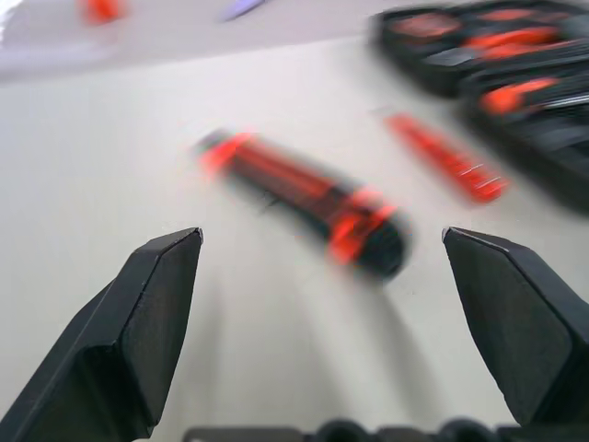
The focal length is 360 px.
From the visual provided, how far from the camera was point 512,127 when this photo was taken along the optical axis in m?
0.213

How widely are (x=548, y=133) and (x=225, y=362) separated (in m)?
0.213

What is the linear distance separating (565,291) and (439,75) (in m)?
0.244

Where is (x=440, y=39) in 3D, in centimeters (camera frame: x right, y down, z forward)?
(11.9, -15.1, 29.7)

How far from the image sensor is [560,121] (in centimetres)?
21.6

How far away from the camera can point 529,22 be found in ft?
1.065

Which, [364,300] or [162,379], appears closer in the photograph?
[162,379]

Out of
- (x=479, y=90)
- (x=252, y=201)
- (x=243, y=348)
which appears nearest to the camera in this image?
(x=243, y=348)

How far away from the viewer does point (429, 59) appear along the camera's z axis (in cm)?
27.4

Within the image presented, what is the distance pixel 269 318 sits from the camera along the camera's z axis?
144 mm

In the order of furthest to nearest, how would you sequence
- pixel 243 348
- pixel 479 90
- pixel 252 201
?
1. pixel 479 90
2. pixel 252 201
3. pixel 243 348

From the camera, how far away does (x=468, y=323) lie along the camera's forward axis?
9.1 cm

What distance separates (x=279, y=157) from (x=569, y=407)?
0.168m

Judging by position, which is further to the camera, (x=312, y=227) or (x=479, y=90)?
(x=479, y=90)

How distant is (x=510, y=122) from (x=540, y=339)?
191 millimetres

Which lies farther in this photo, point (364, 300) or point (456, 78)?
point (456, 78)

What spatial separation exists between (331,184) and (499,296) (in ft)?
0.380

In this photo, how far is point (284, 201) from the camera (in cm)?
18.2

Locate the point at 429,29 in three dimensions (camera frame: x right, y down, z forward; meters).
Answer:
(0.115, -0.166, 0.310)

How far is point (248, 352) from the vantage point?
0.441 feet

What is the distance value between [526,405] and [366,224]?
0.104m

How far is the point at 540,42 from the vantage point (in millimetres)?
304

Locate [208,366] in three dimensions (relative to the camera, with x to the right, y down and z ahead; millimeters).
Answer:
(-31, 52, 131)
